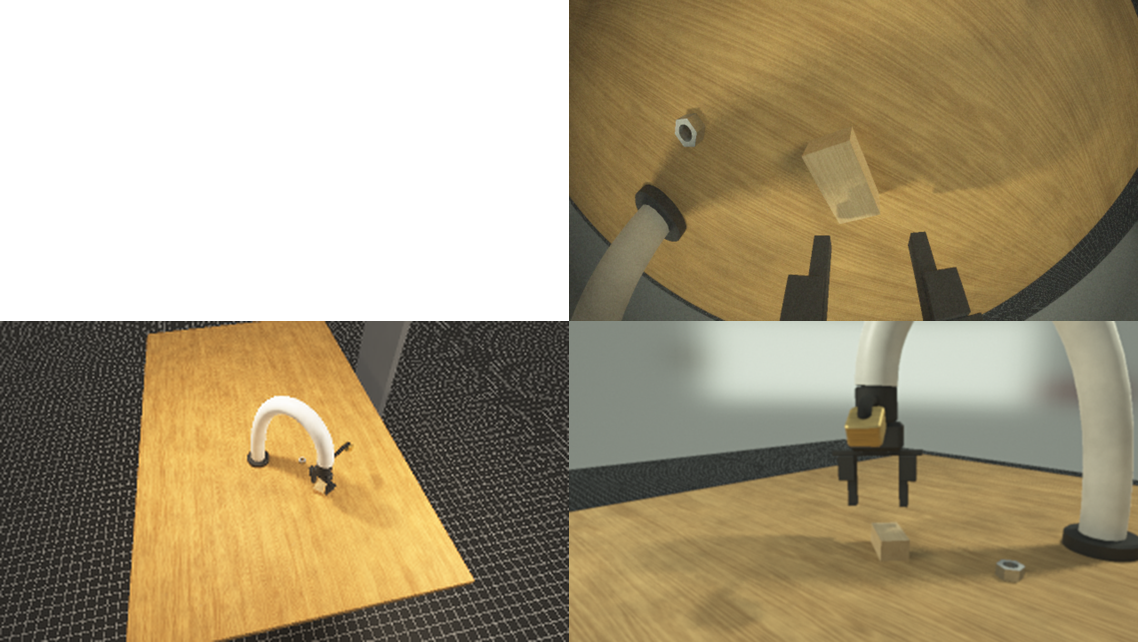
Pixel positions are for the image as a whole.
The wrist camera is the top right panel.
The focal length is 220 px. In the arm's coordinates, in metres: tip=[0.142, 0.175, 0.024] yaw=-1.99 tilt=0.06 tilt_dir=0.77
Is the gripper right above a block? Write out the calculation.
Block: at (843, 176)
Where the gripper would land: (869, 197)
Gap right in the picture ≈ -0.018 m
Gap up in the picture ≈ 0.039 m
Picture right, in the arm's axes = (cos(yaw), sin(yaw)) = (cos(-1.99), sin(-1.99)) = (-0.407, -0.913)
Picture up, in the arm's axes = (-sin(yaw), cos(yaw)) = (0.913, -0.407)
Move = gap right · picture right + gap up · picture up = -0.018 · (-0.407, -0.913) + 0.039 · (0.913, -0.407) = (0.043, 0.001) m
Goal = tip + move = (0.142, 0.175) + (0.043, 0.001) = (0.185, 0.176) m
Length of the move = √(0.043² + 0.001²) = 0.043 m
Lined up (within 0.02 m)? 0.043 ≥ 0.02, so no
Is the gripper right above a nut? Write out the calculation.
Nut: at (685, 131)
Where the gripper would land: (869, 197)
Gap right in the picture ≈ -0.164 m
Gap up in the picture ≈ 0.068 m
Picture right, in the arm's axes = (cos(yaw), sin(yaw)) = (cos(-1.99), sin(-1.99)) = (-0.407, -0.913)
Picture up, in the arm's axes = (-sin(yaw), cos(yaw)) = (0.913, -0.407)
Move = gap right · picture right + gap up · picture up = -0.164 · (-0.407, -0.913) + 0.068 · (0.913, -0.407) = (0.129, 0.122) m
Goal = tip + move = (0.142, 0.175) + (0.129, 0.122) = (0.271, 0.297) m
Length of the move = √(0.129² + 0.122²) = 0.178 m
Lined up (within 0.02 m)? 0.178 ≥ 0.02, so no
